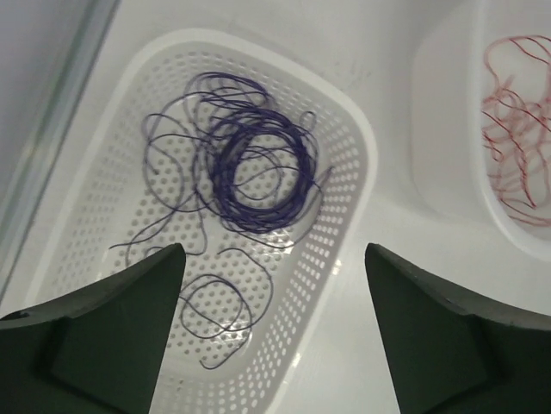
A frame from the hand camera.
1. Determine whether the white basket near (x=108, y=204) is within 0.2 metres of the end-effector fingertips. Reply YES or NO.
NO
